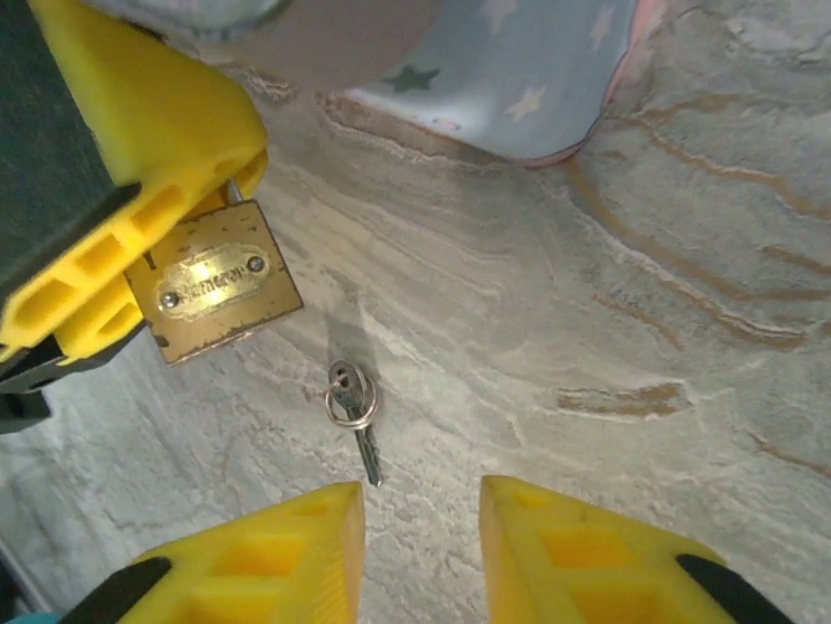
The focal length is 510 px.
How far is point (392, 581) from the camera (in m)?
0.13
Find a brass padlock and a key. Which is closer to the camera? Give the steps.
Brass padlock: at (214, 280), depth ≈ 10.2 cm
Key: at (353, 393), depth ≈ 13.5 cm
Comparison: 10.2 < 13.5
Closer to the camera: brass padlock
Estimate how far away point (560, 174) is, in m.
0.10
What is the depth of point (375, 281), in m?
0.13
